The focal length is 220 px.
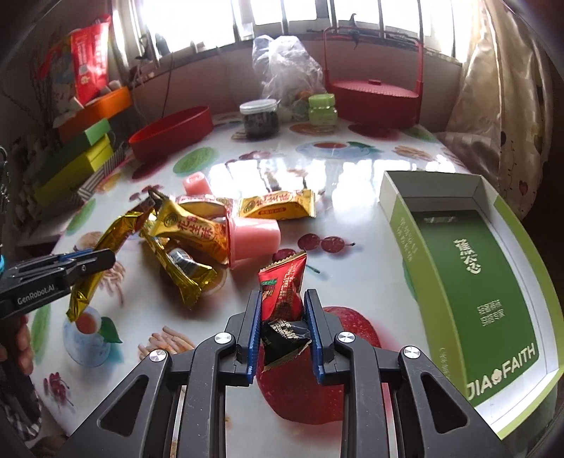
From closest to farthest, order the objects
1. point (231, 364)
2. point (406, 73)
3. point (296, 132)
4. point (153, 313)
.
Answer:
point (231, 364) < point (153, 313) < point (296, 132) < point (406, 73)

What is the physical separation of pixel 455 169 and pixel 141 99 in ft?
2.850

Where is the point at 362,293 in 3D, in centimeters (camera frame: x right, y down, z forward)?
(6.0, 3.9, 14.8)

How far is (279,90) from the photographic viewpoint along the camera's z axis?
380mm

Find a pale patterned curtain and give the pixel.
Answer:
(500, 116)

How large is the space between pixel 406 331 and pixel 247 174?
25.1 centimetres

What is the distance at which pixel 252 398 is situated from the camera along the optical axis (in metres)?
0.108

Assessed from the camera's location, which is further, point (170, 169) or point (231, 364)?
point (170, 169)

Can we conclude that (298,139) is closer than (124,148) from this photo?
Yes

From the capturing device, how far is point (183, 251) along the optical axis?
170 millimetres

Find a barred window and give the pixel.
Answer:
(282, 21)

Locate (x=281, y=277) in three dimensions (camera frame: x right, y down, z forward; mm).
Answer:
(0, 20, 115)

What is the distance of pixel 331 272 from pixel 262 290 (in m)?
0.069

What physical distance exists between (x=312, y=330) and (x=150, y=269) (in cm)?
17.7

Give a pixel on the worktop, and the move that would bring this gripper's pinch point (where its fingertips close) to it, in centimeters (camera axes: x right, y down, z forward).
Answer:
(352,175), offset (8.6, -11.4, 11.8)

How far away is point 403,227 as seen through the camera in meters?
0.157

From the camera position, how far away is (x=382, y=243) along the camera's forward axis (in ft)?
0.572

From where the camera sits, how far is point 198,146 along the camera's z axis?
38.5 cm

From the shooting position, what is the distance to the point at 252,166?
0.945ft

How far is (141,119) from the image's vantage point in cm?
54.5
